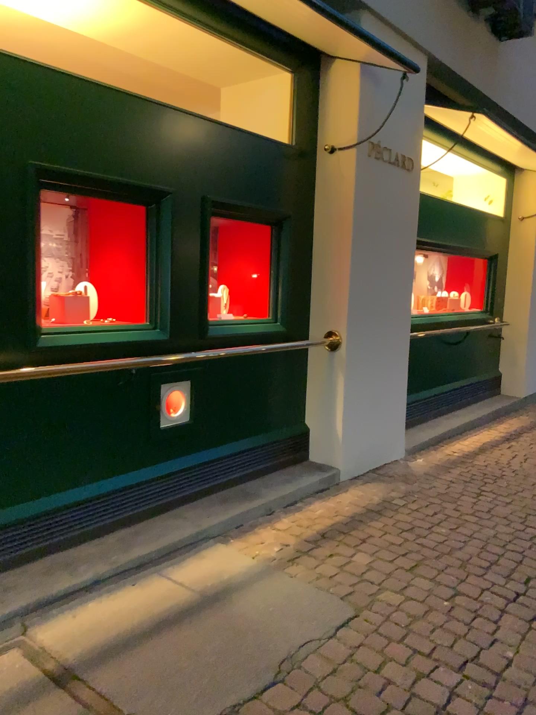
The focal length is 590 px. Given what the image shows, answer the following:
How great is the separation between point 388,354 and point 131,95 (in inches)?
105

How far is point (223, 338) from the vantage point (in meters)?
3.56

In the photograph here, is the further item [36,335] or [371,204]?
[371,204]

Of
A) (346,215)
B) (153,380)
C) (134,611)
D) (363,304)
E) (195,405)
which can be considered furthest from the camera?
(363,304)

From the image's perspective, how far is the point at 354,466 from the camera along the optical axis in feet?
13.9

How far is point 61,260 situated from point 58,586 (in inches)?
66.4

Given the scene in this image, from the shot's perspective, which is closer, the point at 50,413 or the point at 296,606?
the point at 296,606

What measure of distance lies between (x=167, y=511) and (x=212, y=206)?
172 cm

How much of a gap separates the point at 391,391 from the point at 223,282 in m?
1.62

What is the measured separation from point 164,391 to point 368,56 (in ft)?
7.06

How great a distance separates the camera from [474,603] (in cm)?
261

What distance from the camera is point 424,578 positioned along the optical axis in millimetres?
2787

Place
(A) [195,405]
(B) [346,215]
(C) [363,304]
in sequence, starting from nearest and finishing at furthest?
1. (A) [195,405]
2. (B) [346,215]
3. (C) [363,304]

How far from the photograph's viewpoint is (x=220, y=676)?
200 centimetres

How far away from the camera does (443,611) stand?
8.26 feet

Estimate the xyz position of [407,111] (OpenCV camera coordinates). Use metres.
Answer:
(1.06, -1.79, 4.42)

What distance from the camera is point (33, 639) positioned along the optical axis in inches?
83.5

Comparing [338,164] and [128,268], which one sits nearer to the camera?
[128,268]

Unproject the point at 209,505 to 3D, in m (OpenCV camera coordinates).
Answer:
(-0.33, 0.89, 3.34)

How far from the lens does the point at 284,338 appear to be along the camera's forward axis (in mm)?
3994

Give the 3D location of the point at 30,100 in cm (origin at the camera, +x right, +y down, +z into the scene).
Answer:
(-97, -103, 242)

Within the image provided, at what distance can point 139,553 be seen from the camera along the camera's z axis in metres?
2.77

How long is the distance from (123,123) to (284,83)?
1.55 meters
